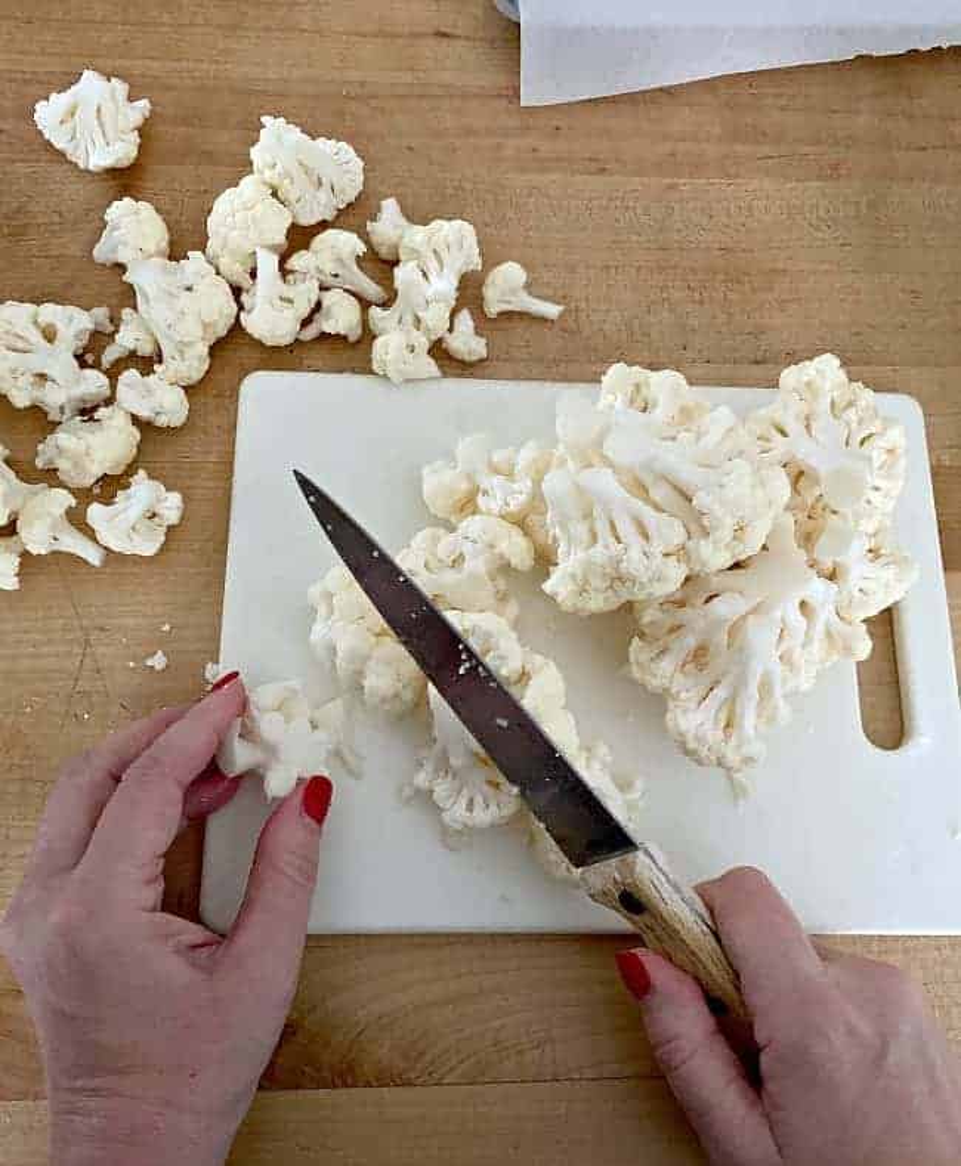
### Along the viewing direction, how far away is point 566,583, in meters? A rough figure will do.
0.58 meters.

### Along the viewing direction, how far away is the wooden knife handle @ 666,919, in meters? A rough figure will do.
0.54 meters.

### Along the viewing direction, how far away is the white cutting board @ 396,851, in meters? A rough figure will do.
0.61 meters.

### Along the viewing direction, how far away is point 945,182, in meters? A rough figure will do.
0.72 meters.

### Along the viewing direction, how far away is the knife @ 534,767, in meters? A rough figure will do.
0.56 meters.

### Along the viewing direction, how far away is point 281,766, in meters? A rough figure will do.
0.58 meters.

